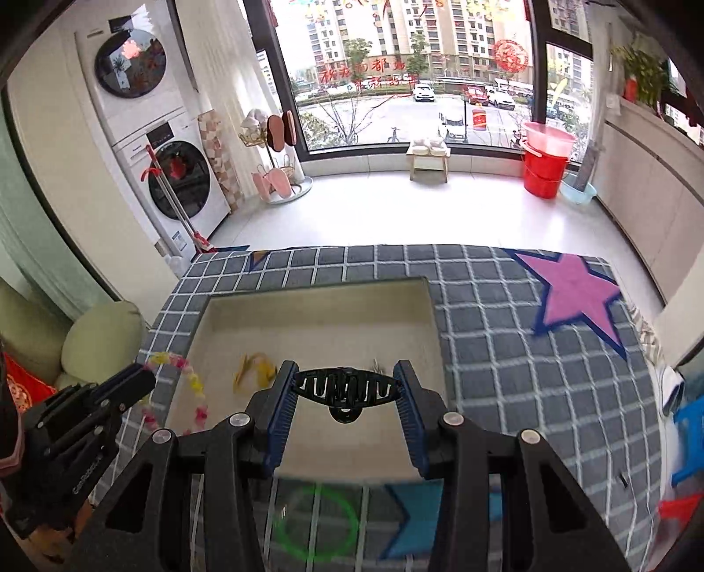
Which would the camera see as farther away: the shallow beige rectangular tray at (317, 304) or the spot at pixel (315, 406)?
the shallow beige rectangular tray at (317, 304)
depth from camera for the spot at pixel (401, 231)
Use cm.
about 129.8 cm
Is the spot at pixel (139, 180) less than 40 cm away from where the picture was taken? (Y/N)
N
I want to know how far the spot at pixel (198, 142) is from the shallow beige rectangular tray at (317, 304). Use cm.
about 167.7 cm
